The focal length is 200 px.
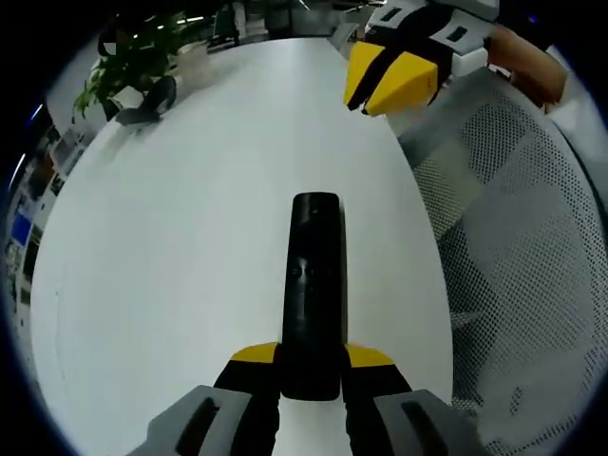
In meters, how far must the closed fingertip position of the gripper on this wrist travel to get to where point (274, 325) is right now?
0.03

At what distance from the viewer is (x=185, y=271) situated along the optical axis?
0.485ft

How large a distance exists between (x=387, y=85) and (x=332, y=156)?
0.424 ft

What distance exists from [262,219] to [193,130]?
22.9 centimetres

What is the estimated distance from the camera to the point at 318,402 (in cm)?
10.7

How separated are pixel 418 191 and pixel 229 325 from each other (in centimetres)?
21.1

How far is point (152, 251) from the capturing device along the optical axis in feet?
0.51

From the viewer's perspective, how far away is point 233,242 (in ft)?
0.52

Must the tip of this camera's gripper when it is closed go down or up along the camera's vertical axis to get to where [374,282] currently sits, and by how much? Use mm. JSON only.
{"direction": "up", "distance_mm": 21}

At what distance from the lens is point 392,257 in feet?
0.50

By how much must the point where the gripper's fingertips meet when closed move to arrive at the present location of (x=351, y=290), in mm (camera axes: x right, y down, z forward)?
(30, -17, 19)

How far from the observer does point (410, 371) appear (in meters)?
0.12

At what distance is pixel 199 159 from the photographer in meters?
0.21

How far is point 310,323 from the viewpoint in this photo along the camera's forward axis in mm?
114

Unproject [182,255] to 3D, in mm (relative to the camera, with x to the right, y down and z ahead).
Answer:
(-119, 10, 154)

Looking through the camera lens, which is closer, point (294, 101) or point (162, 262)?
point (162, 262)

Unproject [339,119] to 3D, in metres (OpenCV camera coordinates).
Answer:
(0.035, -0.171, 0.235)

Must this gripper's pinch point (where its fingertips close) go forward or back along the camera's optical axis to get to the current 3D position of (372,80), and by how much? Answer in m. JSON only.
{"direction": "back", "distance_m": 0.044}

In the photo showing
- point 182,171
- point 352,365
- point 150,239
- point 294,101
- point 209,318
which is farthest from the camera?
point 294,101

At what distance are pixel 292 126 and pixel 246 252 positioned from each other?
0.572ft

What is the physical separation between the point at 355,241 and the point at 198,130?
0.942 ft

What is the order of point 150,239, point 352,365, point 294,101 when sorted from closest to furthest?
point 352,365, point 150,239, point 294,101

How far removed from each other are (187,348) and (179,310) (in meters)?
0.03

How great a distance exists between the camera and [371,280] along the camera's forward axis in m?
0.15

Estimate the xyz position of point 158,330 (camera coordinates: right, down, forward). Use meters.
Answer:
(-0.137, 0.075, 0.124)

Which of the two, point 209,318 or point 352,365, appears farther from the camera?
point 209,318

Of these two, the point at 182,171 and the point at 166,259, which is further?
the point at 182,171
